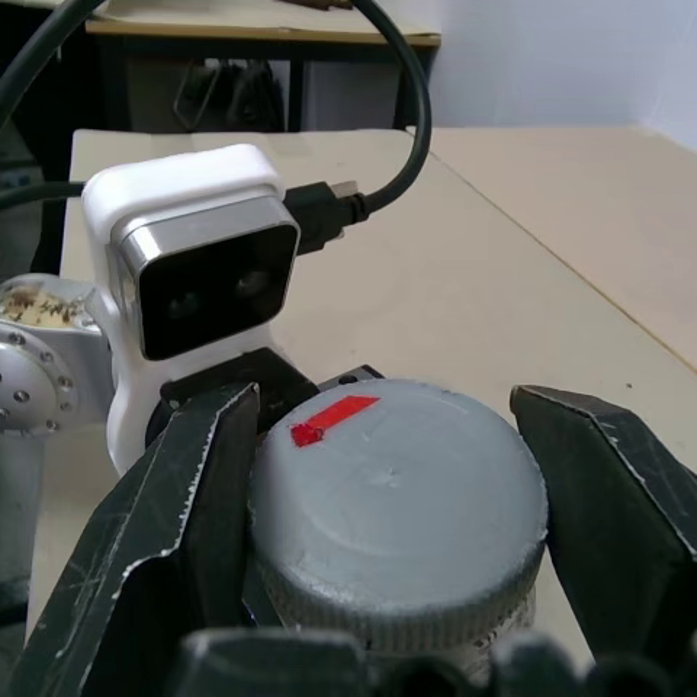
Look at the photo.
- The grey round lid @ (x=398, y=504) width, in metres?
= 0.043
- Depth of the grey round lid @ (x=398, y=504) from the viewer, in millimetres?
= 83
